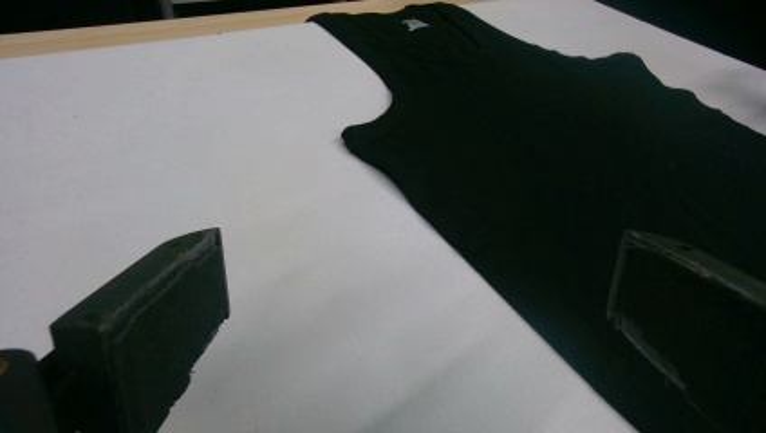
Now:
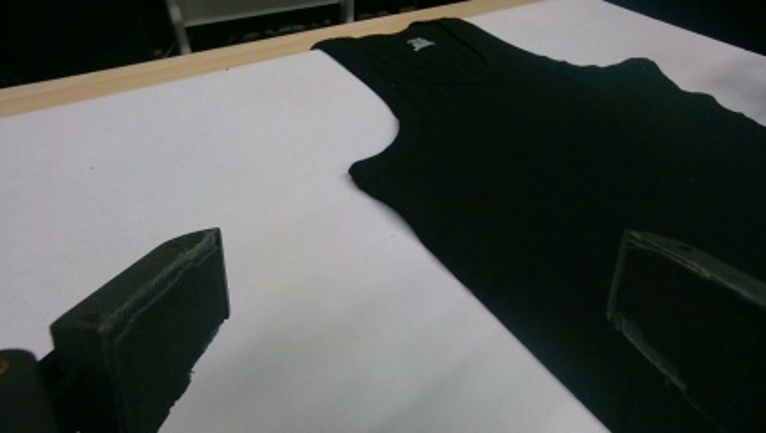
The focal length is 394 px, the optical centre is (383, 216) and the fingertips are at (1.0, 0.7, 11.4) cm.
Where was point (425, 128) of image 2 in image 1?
[418, 102]
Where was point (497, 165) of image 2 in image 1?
[488, 140]
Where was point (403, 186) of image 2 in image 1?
[395, 153]
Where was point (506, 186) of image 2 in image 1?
[497, 160]
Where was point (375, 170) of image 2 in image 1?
[367, 136]
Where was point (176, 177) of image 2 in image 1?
[164, 132]
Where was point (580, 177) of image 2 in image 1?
[568, 157]
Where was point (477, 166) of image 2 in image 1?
[469, 140]
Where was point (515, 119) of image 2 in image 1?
[506, 100]
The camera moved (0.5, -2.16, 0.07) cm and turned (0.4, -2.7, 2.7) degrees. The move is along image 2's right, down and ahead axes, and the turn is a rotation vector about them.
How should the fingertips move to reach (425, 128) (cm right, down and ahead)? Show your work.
In image 1: (418, 102)
Lens distortion: small
With the camera's turn undone = (418, 102) rotated by (-0.4, 2.7, -2.7) degrees = (431, 102)
Disparity in y = 102 - 128 = -26 px
Pixels from centre = 102 - 216 = -114 px
Depth = (focal length * move down - pixels from centre * move ahead) / disparity = (394 * (-2.16) - (-114) * 0.07) / (-26) = (-851.04 - (-7.98)) / (-26) = -843.06 / (-26) = 32.4 cm
Right of the camera = (x - centre x) * depth / focal length = (425 - 383) * 32.4 / 394 = 3.5 cm
Down from the camera = (y - centre y) * depth / focal length = (128 - 216) * 32.4 / 394 = -7.2 cm
From the fingertips = (right, down, depth) - fingertips = (3.5, -7.2, 32.4) - (1.0, 0.7, 11.4) = (2.5, -7.9, 21.0) cm
If I closed now, would that point be between the fingertips? no
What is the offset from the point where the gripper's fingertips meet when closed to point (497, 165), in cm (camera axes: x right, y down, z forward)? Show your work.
In image 1: (488, 140)
Lens distortion: small
With the camera's turn undone = (488, 140) rotated by (-0.4, 2.7, -2.7) degrees = (504, 136)
Disparity in y = 136 - 165 = -29 px
Pixels from centre = 136 - 216 = -80 px
Depth = (focal length * move down - pixels from centre * move ahead) / disparity = (394 * (-2.16) - (-80) * 0.07) / (-29) = (-851.04 - (-5.6)) / (-29) = -845.44 / (-29) = 29.2 cm
Right of the camera = (x - centre x) * depth / focal length = (497 - 383) * 29.2 / 394 = 8.4 cm
Down from the camera = (y - centre y) * depth / focal length = (165 - 216) * 29.2 / 394 = -3.8 cm
From the fingertips = (right, down, depth) - fingertips = (8.4, -3.8, 29.2) - (1.0, 0.7, 11.4) = (7.4, -4.5, 17.8) cm
If I closed now, would that point be between the fingertips? no
